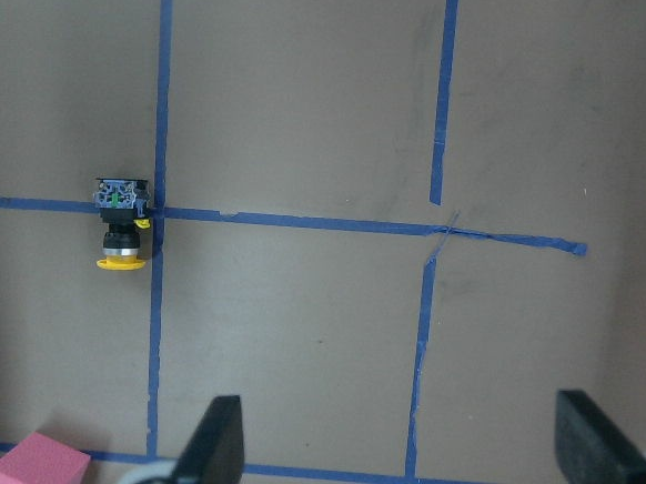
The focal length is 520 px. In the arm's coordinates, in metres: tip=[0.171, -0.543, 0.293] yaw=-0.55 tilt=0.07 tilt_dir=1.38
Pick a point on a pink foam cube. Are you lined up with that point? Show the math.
Pink foam cube: pixel (40, 461)
Where the gripper would land: (382, 270)
Gap right in the image ≈ -0.310 m
Gap up in the image ≈ -0.163 m
Image right, in the arm's axes = (cos(yaw), sin(yaw)) = (cos(-0.55), sin(-0.55)) = (0.853, -0.523)
Image up, in the arm's axes = (-sin(yaw), cos(yaw)) = (0.523, 0.853)
Move = gap right × image right + gap up × image up = -0.310 × (0.853, -0.523) + (-0.163) × (0.523, 0.853) = (-0.350, 0.023) m
Target = tip + move = (0.171, -0.543) + (-0.350, 0.023) = (-0.179, -0.520) m
Distance to move = √((-0.350)² + 0.023²) = 0.351 m
Lined up (within 0.02 m)? 0.351 ≥ 0.02, so no
